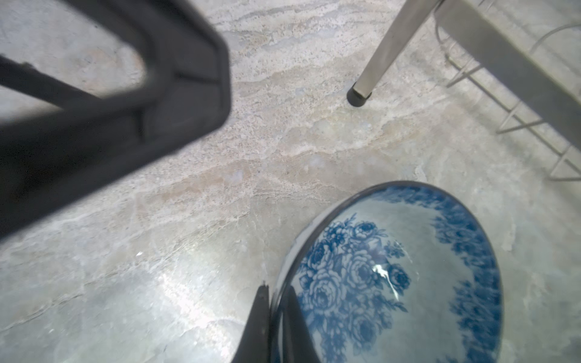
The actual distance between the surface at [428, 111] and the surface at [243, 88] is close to 151 mm.
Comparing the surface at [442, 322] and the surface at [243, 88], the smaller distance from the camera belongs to the surface at [442, 322].
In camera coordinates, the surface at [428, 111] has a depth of 166 mm.
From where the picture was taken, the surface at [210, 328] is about 137 mm away.
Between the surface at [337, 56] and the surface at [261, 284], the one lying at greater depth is the surface at [337, 56].
